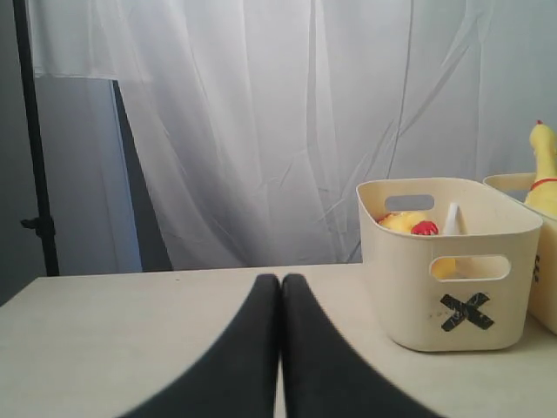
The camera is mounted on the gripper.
Operator: Give the pixel coordinates of a dark stand pole. (Use None if it's out of view.)
Robot: <35, 139>
Operator: Which of the two, point <263, 252> or point <263, 14>, is further from the camera?
Robot: I'd go with point <263, 252>.
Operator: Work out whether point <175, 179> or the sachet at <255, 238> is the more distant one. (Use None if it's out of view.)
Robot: None
